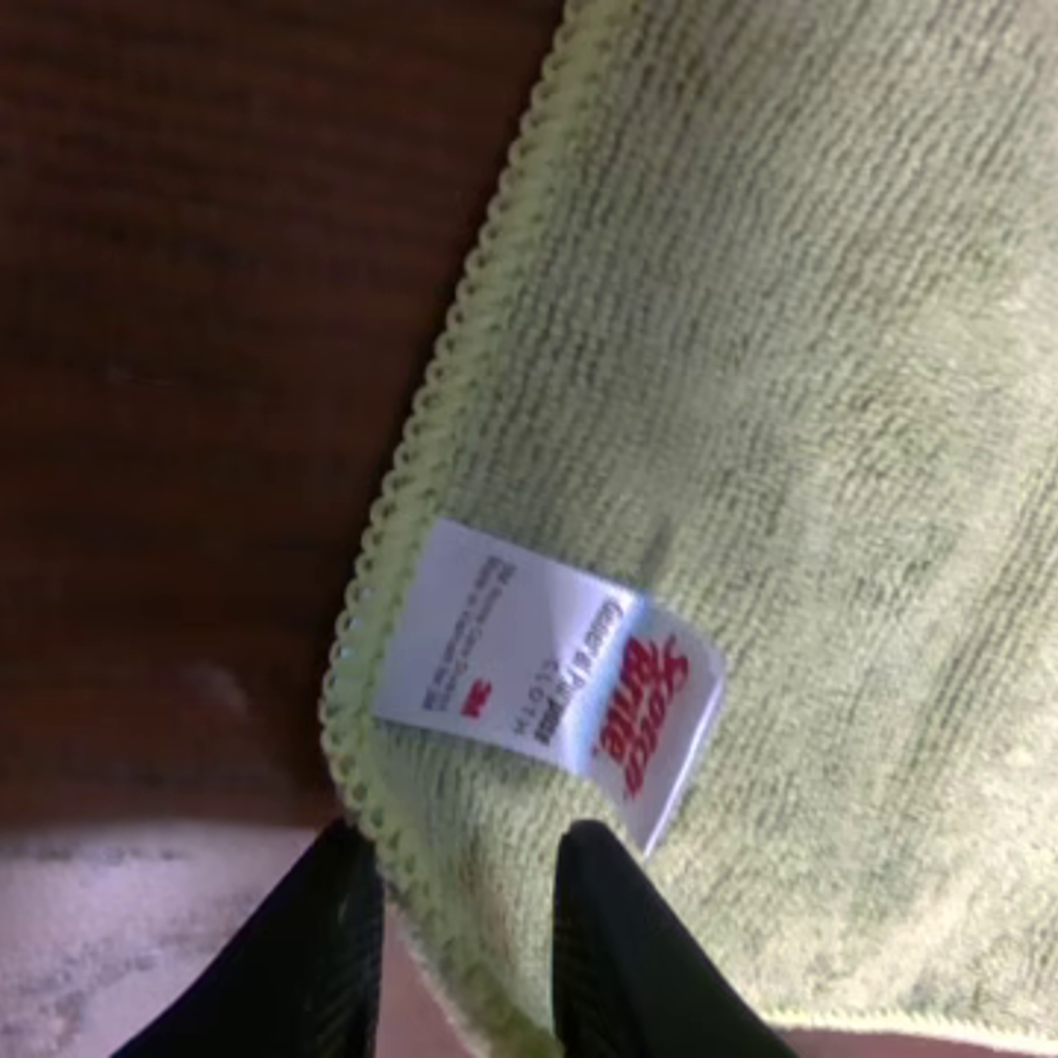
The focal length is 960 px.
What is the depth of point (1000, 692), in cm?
13.3
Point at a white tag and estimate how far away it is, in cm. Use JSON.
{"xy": [545, 665], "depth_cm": 10.4}
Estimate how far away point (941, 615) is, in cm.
12.4
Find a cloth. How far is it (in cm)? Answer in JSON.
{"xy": [921, 321], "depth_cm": 10.8}
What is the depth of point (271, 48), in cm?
7.6
